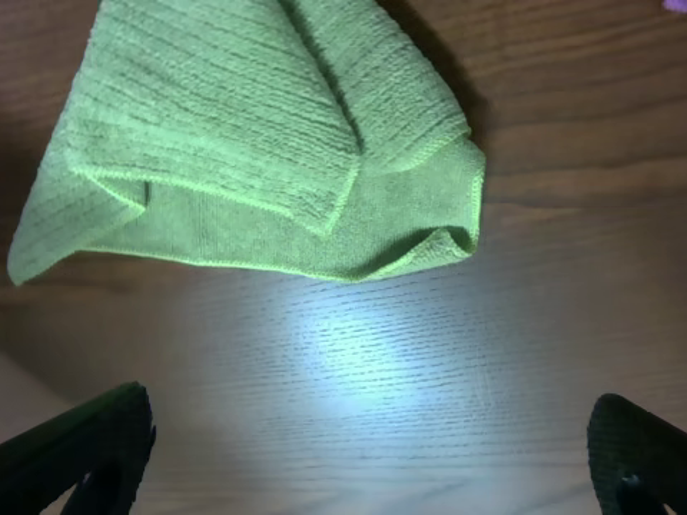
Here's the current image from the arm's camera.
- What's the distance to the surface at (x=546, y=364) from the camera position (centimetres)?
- Approx. 27.6 cm.
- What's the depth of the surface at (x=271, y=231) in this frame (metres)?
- Approx. 0.269 m.
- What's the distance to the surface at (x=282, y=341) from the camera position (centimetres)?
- Approx. 30.0 cm.
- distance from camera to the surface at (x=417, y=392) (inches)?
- Approx. 11.7 in.
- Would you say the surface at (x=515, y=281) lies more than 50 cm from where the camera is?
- No.
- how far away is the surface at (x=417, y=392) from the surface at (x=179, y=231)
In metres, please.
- Approx. 0.178 m.
